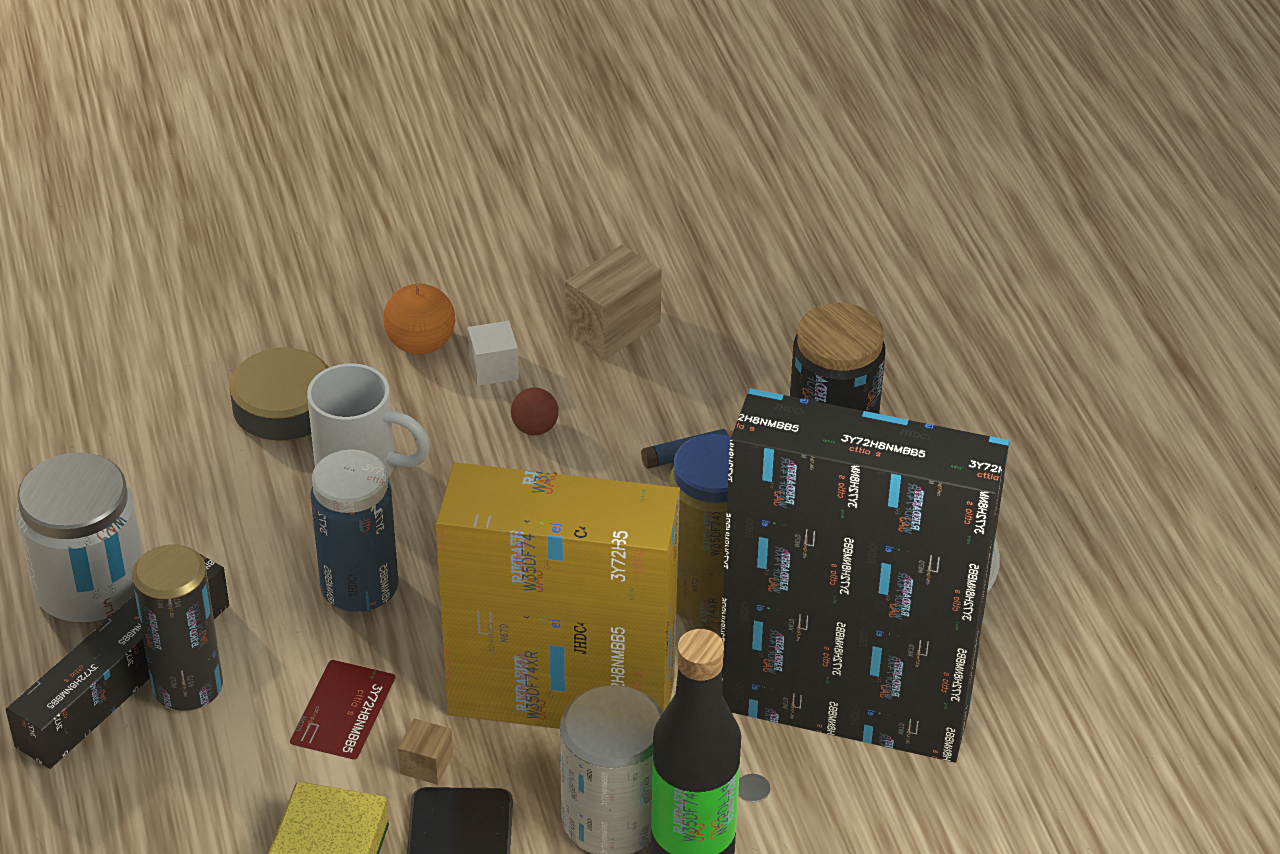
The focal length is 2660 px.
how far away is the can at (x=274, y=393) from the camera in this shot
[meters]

2.20 meters

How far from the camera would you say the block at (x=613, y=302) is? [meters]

2.24 meters

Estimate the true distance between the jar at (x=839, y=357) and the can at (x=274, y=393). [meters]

0.47 meters

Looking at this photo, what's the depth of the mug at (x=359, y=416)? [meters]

2.11 meters

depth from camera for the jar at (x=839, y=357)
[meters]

2.11 meters

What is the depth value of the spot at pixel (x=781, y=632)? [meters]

1.93 meters

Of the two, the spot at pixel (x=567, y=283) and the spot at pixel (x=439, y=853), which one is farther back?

the spot at pixel (x=567, y=283)

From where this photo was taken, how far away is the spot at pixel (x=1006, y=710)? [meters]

2.01 meters

